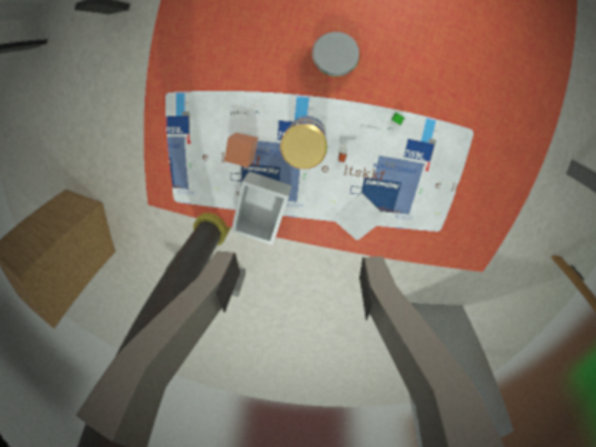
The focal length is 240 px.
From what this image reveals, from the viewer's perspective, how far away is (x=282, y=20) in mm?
334

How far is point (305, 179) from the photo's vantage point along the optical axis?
19.83 inches

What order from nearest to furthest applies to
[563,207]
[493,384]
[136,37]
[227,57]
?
[227,57], [136,37], [493,384], [563,207]

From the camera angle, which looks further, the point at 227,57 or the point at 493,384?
the point at 493,384

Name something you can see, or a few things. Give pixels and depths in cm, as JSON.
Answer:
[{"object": "block", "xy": [240, 149], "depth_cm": 42.9}, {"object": "tile", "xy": [359, 217], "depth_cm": 54.0}, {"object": "can", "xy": [305, 143], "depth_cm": 35.5}, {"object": "plug", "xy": [343, 154], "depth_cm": 45.4}, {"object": "bin", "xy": [260, 207], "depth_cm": 54.7}]

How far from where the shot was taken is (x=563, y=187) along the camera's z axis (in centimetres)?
111.0

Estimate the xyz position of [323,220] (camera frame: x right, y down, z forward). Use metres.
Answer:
(0.059, -0.006, 0.555)

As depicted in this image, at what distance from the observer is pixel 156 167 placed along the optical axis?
51.7cm

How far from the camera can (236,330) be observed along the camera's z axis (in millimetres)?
2210

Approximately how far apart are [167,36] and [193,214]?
16.85 inches

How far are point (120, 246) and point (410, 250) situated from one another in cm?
222.7

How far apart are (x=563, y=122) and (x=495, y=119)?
1.590 metres

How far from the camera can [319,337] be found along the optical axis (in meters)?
2.152

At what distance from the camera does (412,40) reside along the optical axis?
32.6 centimetres

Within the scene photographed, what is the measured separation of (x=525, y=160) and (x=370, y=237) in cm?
47.2

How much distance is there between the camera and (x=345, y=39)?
319 mm

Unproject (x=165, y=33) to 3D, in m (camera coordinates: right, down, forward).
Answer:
(-0.292, -0.387, 0.346)
